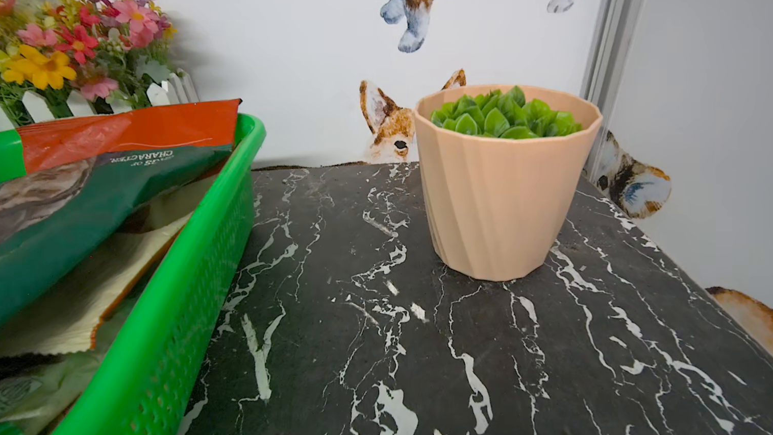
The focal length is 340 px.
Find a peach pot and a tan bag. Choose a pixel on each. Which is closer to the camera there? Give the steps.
Peach pot: pixel (500, 203), depth ≈ 23.7 cm
Tan bag: pixel (81, 305), depth ≈ 15.9 cm
Comparison: 15.9 < 23.7
Answer: tan bag
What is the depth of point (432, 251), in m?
0.328
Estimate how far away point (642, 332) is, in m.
0.253
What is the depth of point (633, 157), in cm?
44.2
